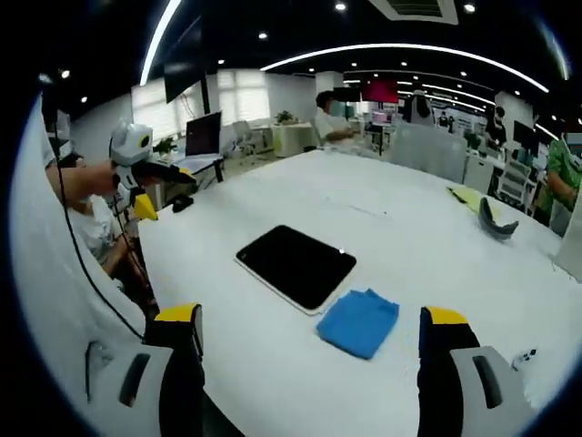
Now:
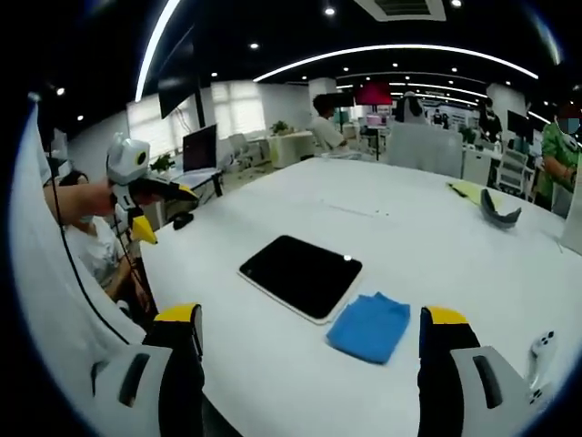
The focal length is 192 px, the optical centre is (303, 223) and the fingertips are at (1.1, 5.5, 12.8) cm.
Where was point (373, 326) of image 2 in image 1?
[362, 322]
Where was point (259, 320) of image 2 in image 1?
[253, 308]
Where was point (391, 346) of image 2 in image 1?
[378, 343]
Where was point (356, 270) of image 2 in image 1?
[350, 265]
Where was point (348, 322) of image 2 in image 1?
[339, 316]
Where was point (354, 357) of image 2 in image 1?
[342, 351]
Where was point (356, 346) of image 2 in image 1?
[345, 340]
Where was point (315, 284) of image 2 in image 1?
[309, 275]
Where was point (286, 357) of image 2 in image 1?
[277, 345]
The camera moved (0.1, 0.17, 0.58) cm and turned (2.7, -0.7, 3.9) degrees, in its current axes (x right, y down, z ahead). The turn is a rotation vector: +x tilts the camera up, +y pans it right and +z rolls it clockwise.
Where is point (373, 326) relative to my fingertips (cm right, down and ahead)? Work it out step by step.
Match in image 1: (362, 322)
Lens distortion: too large to triangulate
Depth by eye ~ 24.7 cm
Right of the camera ~ 10.6 cm
Down from the camera ~ 15.6 cm
Offset = (right, down, depth) - fingertips = (10.6, 15.6, 24.7) - (1.1, 5.5, 12.8) = (9.5, 10.1, 11.9) cm
Between the fingers? no
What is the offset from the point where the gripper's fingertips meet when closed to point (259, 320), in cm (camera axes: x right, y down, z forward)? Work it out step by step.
Match in image 1: (253, 308)
Lens distortion: too large to triangulate
Depth by eye ~ 29.2 cm
Right of the camera ~ -7.5 cm
Down from the camera ~ 16.6 cm
Offset = (right, down, depth) - fingertips = (-7.5, 16.6, 29.2) - (1.1, 5.5, 12.8) = (-8.6, 11.1, 16.4) cm
Between the fingers? no
